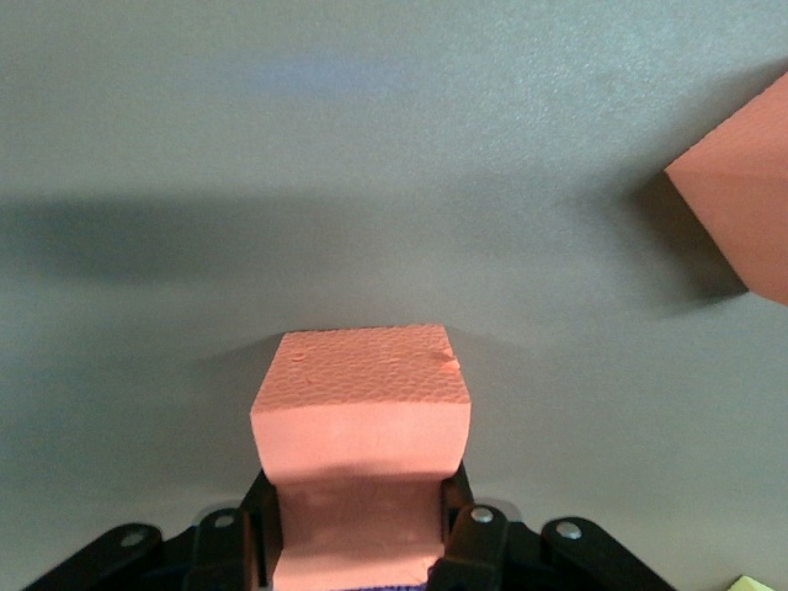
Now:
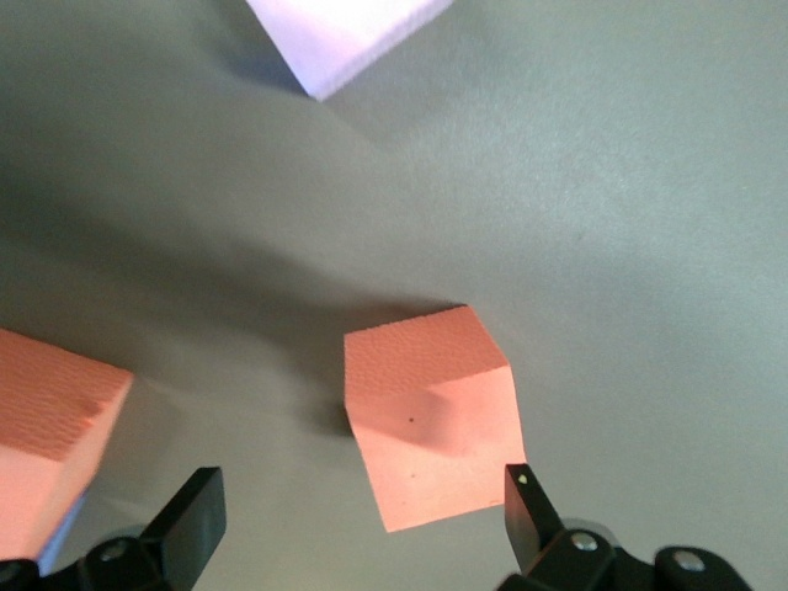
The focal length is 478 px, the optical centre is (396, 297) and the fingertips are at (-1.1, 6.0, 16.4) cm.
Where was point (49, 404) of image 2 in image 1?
[401, 364]
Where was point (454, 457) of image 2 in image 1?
out of view
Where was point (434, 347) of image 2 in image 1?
out of view
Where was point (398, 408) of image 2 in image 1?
out of view
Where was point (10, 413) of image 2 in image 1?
[376, 378]
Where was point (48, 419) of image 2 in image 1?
[415, 374]
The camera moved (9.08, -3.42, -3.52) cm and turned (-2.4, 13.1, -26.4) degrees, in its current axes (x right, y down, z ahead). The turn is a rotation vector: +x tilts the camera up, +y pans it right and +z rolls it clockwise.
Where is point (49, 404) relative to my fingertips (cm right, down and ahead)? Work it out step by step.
Match in image 1: (401, 364)
Lens distortion: small
Corrected for the turn = (401, 364) rotated by (2.4, -13.1, 26.4) degrees = (267, 316)
Disparity in x = 267 − 49 = 218 px
Pixels from centre = 267 − 396 = -129 px
Depth = (focal length × move right − pixels from centre × move ahead) / disparity = (478 × 9.08 − (-129) × (-3.52)) / 218 = (4340.24 − 454.08) / 218 = 3886.16 / 218 = 17.8 cm
Right of the camera ≈ -13.1 cm
Down from the camera ≈ 4.0 cm
Offset = (right, down, depth) − fingertips = (-13.1, 4.0, 17.8) − (-1.1, 6.0, 16.4) = (-12.0, -2.0, 1.4) cm
Is that point where the fingertips would close? no
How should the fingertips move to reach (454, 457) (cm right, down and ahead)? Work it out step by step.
Match in image 1: out of view, so can't triangulate
Depth by eye ≈ 17.9 cm
Right of the camera = (x − centre x) × depth / focal length = (454 − 396) × 17.9 / 478 = 2.2 cm
Down from the camera = (y − centre y) × depth / focal length = (457 − 297) × 17.9 / 478 = 6.0 cm
Offset = (right, down, depth) − fingertips = (2.2, 6.0, 17.9) − (-1.1, 6.0, 16.4) = (3.3, 0.0, 1.5) cm
Is that point where the fingertips would close? maybe
